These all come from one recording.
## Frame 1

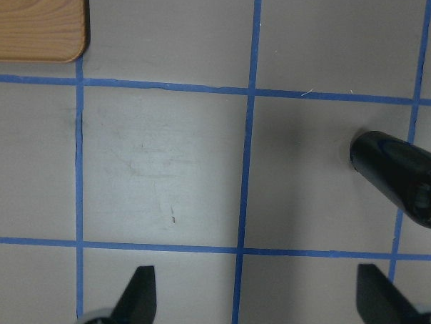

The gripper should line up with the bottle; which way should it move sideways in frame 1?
Right.
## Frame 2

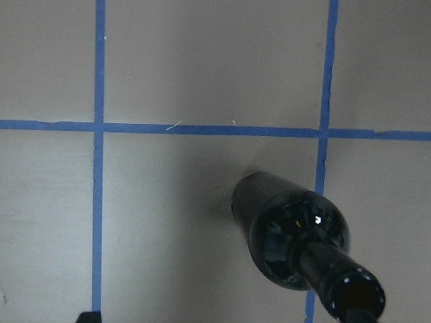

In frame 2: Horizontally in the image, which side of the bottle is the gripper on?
Left.
